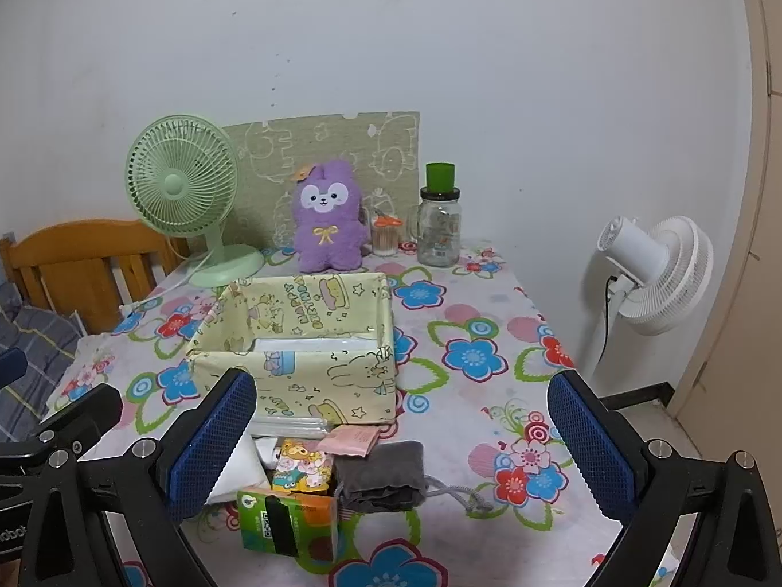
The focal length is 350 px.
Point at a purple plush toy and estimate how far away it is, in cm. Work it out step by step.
Position in the image: (332, 237)
Edges: (295, 217), (358, 214)
Span in the image = √((358 - 295)² + (217 - 214)²) = 63 px
True span ≈ 12.1 cm
Depth = focal length · true span / span in the image = 350 · 12.1 / 63 = 67.2 cm
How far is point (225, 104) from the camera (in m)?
0.623
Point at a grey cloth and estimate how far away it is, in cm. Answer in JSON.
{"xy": [386, 480], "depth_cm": 23.2}
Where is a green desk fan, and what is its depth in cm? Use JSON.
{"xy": [182, 162], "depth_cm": 46.5}
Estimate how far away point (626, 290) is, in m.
0.673
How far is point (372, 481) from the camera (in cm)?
23.2
